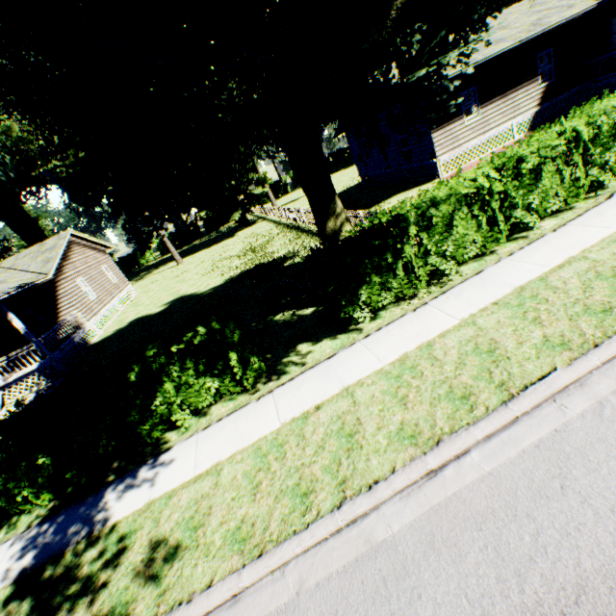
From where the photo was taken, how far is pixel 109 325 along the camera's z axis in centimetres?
2158

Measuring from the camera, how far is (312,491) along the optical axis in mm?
4289

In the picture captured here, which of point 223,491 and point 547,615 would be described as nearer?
point 547,615

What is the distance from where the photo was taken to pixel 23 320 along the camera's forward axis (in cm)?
2738

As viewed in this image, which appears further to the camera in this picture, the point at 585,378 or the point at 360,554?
the point at 585,378

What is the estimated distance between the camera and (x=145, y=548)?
15.2 ft

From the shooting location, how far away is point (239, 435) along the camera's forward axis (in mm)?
5930

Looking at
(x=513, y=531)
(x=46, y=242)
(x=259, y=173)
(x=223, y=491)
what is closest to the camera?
(x=513, y=531)

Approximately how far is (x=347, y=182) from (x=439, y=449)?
3441 cm

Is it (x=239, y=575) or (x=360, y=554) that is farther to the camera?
(x=239, y=575)

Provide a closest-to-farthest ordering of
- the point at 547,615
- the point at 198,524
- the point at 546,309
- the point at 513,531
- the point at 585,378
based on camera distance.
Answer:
the point at 547,615
the point at 513,531
the point at 585,378
the point at 198,524
the point at 546,309

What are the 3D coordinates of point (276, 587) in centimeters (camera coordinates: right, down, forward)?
(-36, 325, 358)

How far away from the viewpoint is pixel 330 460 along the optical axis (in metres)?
4.59

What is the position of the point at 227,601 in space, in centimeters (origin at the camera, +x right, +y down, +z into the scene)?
(-96, 350, 368)

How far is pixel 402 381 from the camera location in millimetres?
5328

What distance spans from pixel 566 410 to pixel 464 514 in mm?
1894

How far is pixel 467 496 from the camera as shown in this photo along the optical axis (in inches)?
140

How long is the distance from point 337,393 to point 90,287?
75.4 feet

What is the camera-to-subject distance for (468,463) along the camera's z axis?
3857mm

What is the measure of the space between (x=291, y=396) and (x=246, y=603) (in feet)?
10.5

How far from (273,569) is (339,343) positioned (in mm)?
4491

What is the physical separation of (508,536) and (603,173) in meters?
9.41

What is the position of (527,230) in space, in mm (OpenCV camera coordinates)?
(5654, -1992, 7918)
